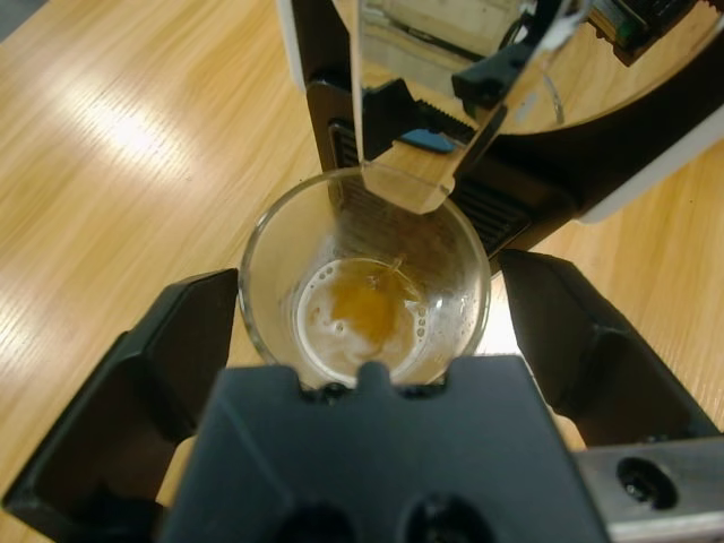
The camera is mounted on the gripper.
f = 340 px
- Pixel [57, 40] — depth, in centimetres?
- That's 25.0 centimetres.
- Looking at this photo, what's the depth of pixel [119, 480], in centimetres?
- Roughly 6.5 centimetres from the viewpoint.
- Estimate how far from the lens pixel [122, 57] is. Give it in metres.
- 0.247 metres.
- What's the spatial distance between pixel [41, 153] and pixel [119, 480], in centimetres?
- Around 26.9 centimetres.
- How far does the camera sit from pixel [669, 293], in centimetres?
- Looks like 21.6 centimetres.
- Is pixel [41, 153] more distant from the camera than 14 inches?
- No.
